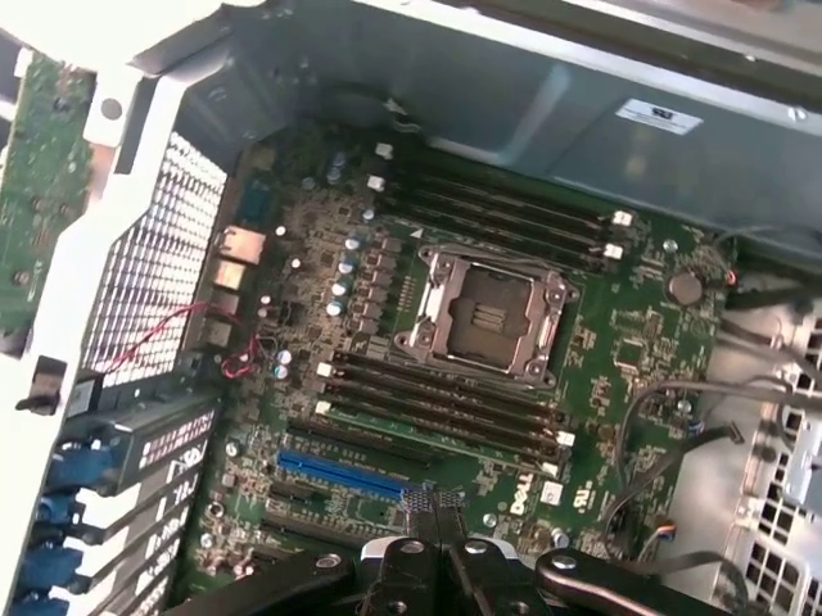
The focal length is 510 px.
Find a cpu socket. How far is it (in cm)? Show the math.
Position in the image: (489, 313)
Edges: (421, 299), (554, 332)
Span in the image = sqrt((554 - 421)^2 + (332 - 299)^2) = 137 px
True span ≈ 8.4 cm
Depth = focal length * true span / span in the image = 510 * 8.4 / 137 = 31.3 cm
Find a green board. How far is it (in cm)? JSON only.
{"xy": [623, 339], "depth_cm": 31.6}
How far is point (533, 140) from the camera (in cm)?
26.5
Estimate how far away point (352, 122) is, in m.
0.306
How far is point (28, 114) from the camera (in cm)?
25.2
